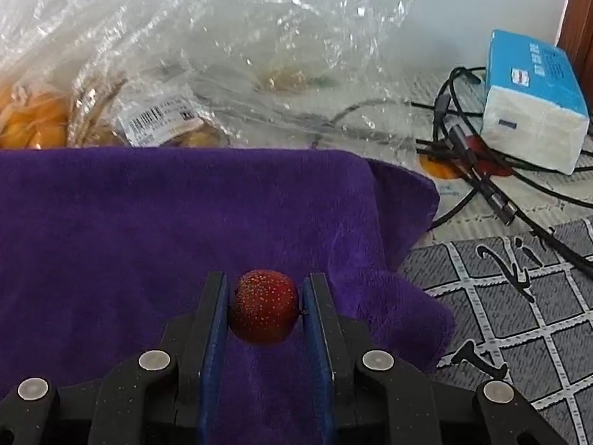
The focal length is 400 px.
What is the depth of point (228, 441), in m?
0.146
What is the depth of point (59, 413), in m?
0.063
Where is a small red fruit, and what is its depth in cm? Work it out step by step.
Pixel: (264, 306)
Edges: (253, 345), (277, 271)
Size in the image = √((277 − 253)² + (345 − 271)²) = 78 px
Physical size ≈ 2.3 cm
Distance from the camera = focal length × physical size ÷ size in the image = 400 × 2.3 ÷ 78 = 11.8 cm
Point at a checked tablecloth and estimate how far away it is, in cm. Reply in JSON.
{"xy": [582, 325], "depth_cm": 17.0}
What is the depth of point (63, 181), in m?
0.243
